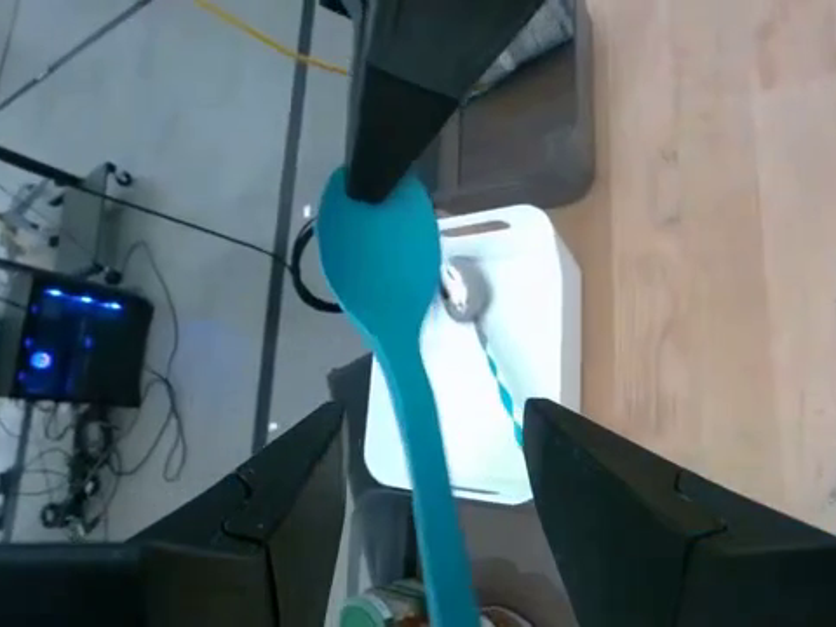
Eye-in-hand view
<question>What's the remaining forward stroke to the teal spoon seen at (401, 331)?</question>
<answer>~3.7 centimetres</answer>
